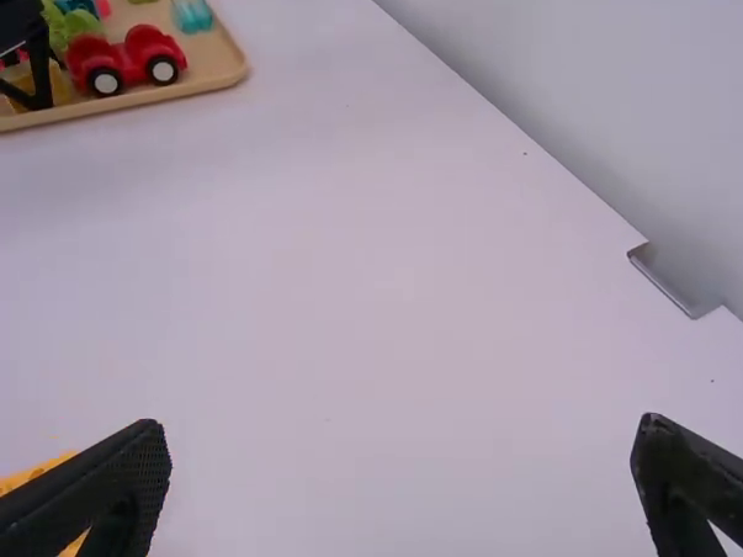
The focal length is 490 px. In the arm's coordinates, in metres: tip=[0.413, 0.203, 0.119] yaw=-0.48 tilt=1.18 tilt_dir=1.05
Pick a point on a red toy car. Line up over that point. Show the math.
Red toy car: at (102, 67)
Spot straight below the gripper: below the picture
Gap right in the picture ≈ -0.238 m
Gap up in the picture ≈ 0.356 m
Picture right, in the arm's axes = (cos(yaw), sin(yaw)) = (cos(-0.48), sin(-0.48)) = (0.887, -0.462)
Picture up, in the arm's axes = (-sin(yaw), cos(yaw)) = (0.462, 0.887)
Move = gap right × picture right + gap up × picture up = -0.238 × (0.887, -0.462) + 0.356 × (0.462, 0.887) = (-0.047, 0.426) m
New position = tip + move = (0.413, 0.203) + (-0.047, 0.426) = (0.366, 0.629) m
Length of the move = √((-0.047)² + 0.426²) = 0.429 m
Lined up already (within 0.02 m)? 0.429 ≥ 0.02, so no
